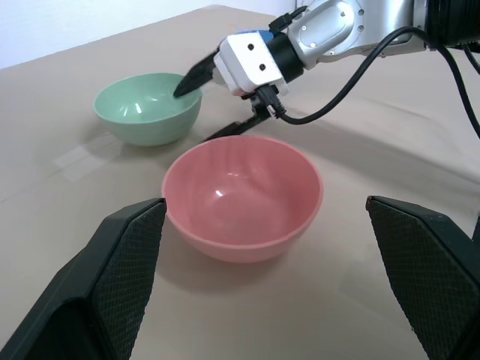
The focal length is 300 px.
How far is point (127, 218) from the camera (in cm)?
7.6
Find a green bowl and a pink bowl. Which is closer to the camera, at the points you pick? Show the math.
Green bowl: pixel (137, 108), depth ~ 40.1 cm
Pink bowl: pixel (244, 195), depth ~ 29.5 cm
Comparison: 29.5 < 40.1
Closer to the camera: pink bowl
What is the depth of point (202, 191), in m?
0.289
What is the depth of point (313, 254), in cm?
25.0
